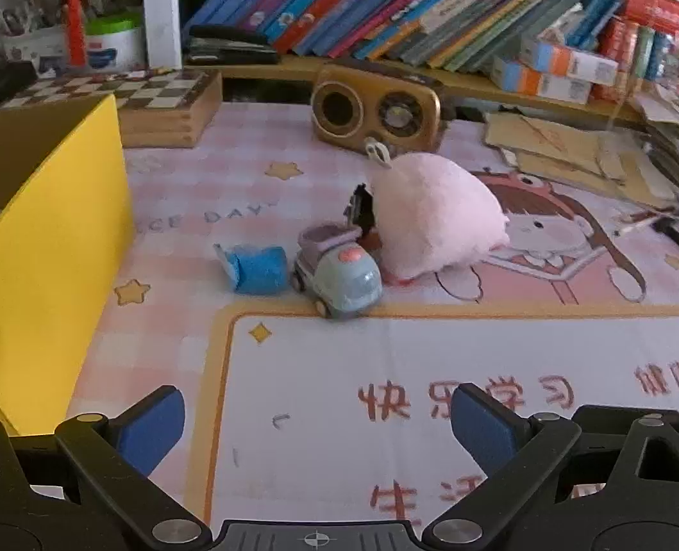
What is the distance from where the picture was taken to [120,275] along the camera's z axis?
320 mm

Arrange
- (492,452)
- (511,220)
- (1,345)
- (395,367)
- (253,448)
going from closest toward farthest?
1. (492,452)
2. (1,345)
3. (253,448)
4. (395,367)
5. (511,220)

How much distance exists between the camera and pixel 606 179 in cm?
50.3

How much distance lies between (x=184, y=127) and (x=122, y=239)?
0.599 feet

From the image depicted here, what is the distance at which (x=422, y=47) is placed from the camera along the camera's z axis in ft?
2.064

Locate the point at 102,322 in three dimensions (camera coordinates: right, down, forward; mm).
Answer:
(-154, 31, 284)

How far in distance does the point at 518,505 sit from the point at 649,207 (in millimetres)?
535

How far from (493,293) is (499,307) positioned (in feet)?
0.046

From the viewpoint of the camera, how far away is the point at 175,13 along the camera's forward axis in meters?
0.511

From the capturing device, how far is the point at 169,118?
1.486ft

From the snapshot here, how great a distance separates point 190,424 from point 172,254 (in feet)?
0.487

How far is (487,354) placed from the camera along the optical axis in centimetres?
29.5

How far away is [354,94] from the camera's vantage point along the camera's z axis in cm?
44.6

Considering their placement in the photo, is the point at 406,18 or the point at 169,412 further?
the point at 406,18

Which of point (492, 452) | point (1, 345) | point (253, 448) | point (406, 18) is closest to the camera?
point (492, 452)

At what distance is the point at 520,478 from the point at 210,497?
0.585 feet

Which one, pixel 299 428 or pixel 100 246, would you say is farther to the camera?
pixel 100 246

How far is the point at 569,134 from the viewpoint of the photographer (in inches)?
22.96

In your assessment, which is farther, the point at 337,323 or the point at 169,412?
the point at 337,323

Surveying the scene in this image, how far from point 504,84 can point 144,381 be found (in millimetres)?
591

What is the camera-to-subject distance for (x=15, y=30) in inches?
24.12

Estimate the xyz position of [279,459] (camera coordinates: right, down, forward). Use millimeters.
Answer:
(-30, 93, 228)

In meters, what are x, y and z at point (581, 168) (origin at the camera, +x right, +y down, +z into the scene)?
(0.291, -0.128, 0.511)
